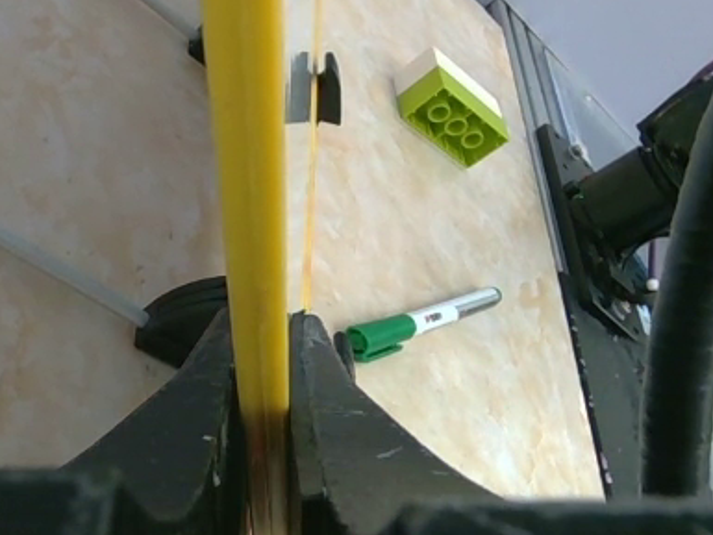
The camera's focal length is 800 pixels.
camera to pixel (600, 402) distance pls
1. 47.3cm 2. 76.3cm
1
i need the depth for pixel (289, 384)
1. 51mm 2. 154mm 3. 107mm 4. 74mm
3
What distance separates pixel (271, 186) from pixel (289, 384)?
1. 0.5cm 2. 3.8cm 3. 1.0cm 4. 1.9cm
2
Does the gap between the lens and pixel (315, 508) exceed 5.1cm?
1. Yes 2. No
1
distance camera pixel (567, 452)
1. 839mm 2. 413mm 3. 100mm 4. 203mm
2
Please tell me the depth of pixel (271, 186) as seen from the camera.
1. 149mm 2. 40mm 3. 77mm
3
